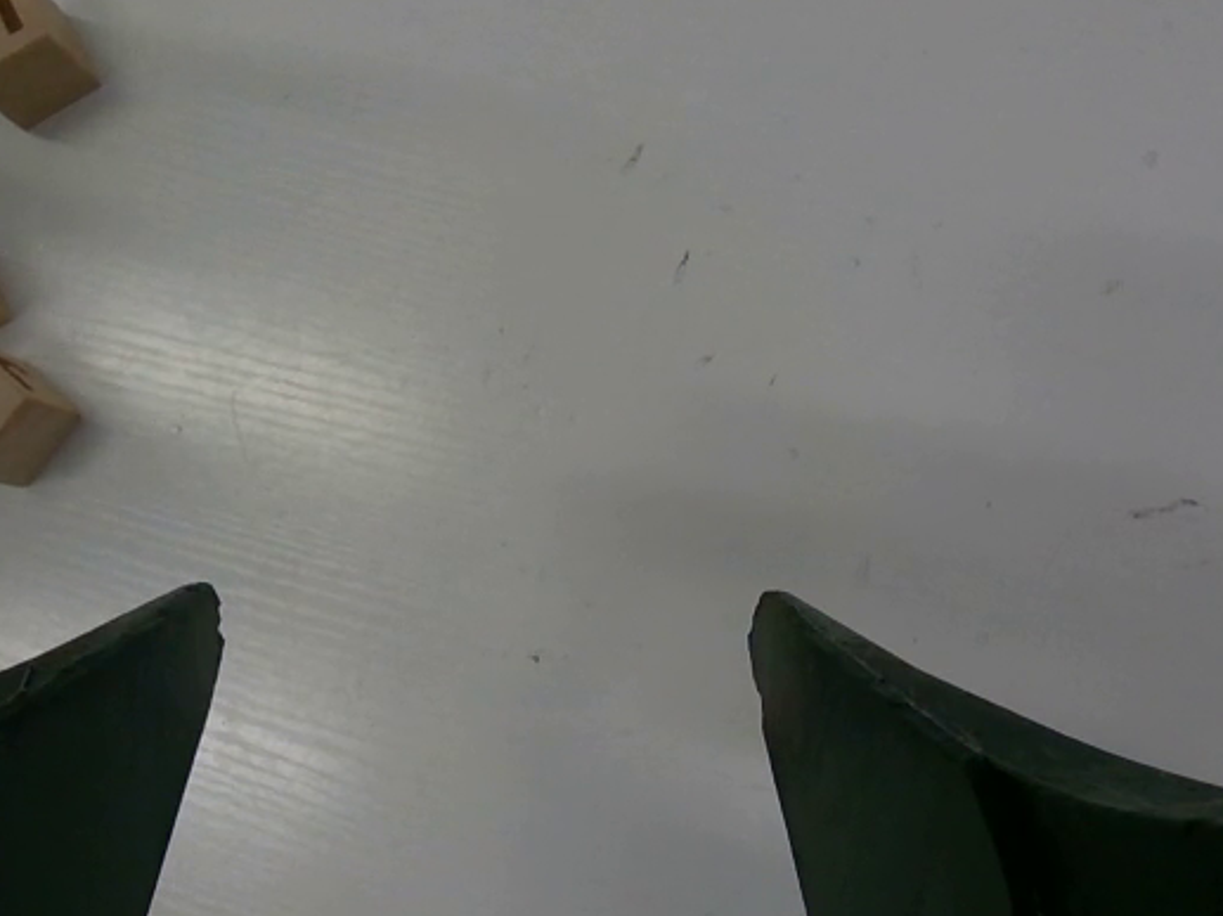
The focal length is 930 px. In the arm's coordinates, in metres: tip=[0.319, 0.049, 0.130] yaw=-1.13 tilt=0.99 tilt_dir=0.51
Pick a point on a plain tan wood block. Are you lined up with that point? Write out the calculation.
Plain tan wood block: at (10, 43)
Going straight down, the gripper lands at: (545, 603)
Gap right in the image: about -0.152 m
Gap up in the image: about 0.160 m
Image right, in the arm's axes = (cos(yaw), sin(yaw)) = (cos(-1.13), sin(-1.13)) = (0.427, -0.904)
Image up, in the arm's axes = (-sin(yaw), cos(yaw)) = (0.904, 0.427)
Move = gap right * image right + gap up * image up = -0.152 * (0.427, -0.904) + 0.160 * (0.904, 0.427) = (0.080, 0.206) m
New position = tip + move = (0.319, 0.049) + (0.080, 0.206) = (0.399, 0.255) m
Length of the move = sqrt(0.080^2 + 0.206^2) = 0.221 m
Lined up (within 0.02 m)? 0.221 >= 0.02, so no
